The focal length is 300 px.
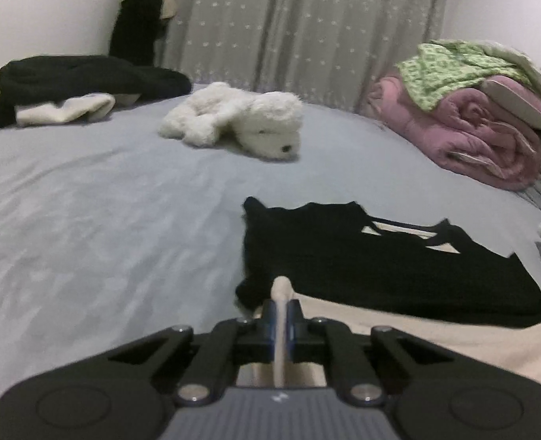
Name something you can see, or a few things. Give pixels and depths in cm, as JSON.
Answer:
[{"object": "cream garment", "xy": [487, 345], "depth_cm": 17.9}, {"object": "grey bed", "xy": [85, 215], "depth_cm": 25.6}, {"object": "white plush toy", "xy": [243, 124], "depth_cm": 48.1}, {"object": "black garment", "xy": [362, 266], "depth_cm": 25.3}, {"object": "rolled pink quilt", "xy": [480, 135], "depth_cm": 78.3}]

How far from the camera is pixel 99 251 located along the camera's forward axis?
8.57 inches

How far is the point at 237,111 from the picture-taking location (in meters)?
0.468

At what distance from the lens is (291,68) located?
2.100 m

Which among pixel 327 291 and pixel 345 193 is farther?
pixel 345 193

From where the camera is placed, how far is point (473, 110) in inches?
30.17

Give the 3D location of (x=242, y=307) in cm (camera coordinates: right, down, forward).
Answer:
(-2.0, 6.1, 20.3)

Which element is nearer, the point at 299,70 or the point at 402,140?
the point at 402,140

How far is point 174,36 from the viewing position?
6.568 ft

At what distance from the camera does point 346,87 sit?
216.9 centimetres

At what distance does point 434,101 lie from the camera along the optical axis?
2.751 feet

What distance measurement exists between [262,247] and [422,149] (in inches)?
35.69

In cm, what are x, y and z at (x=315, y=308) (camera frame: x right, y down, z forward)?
(3.1, 6.2, 20.0)

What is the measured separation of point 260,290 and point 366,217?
0.201 metres

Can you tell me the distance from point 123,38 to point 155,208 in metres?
2.293

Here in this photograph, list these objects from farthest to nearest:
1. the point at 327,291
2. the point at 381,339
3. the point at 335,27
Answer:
1. the point at 335,27
2. the point at 327,291
3. the point at 381,339

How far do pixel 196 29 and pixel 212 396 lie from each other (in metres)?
2.548

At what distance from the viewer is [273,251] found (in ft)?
0.797
